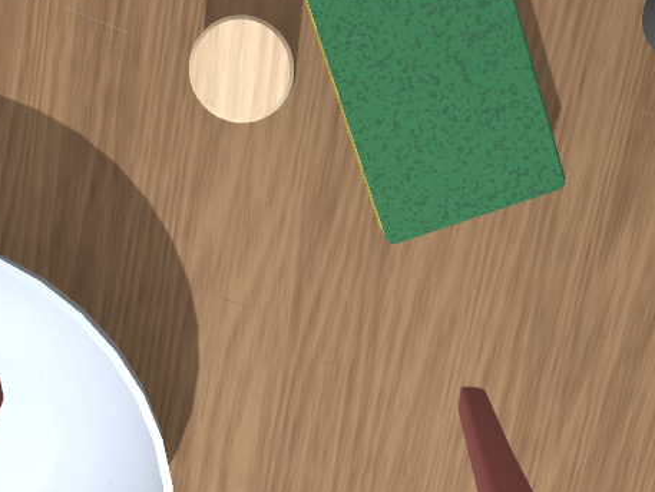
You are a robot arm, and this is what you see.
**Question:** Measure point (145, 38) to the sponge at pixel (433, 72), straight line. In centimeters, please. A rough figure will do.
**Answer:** approx 11 centimeters

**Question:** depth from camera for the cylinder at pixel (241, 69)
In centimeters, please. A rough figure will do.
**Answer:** Depth: 24 centimeters.

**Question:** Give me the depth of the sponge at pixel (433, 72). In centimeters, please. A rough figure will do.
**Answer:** About 25 centimeters from the camera.

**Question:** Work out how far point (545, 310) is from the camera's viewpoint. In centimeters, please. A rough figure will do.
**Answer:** Its depth is about 30 centimeters.

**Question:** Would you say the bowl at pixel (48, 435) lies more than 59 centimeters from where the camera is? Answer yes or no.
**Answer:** no

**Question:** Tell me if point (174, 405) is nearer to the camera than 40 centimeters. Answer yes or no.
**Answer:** yes

